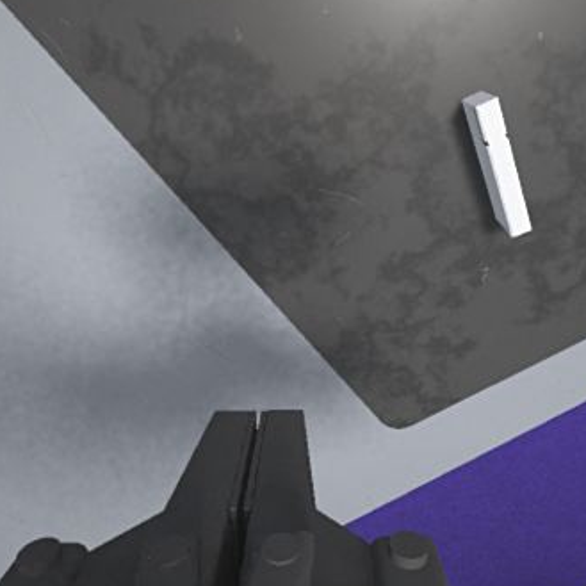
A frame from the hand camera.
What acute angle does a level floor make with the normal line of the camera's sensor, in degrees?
62 degrees
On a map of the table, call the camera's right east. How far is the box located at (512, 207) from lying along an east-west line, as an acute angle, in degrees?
64 degrees
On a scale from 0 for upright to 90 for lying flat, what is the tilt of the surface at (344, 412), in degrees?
90 degrees
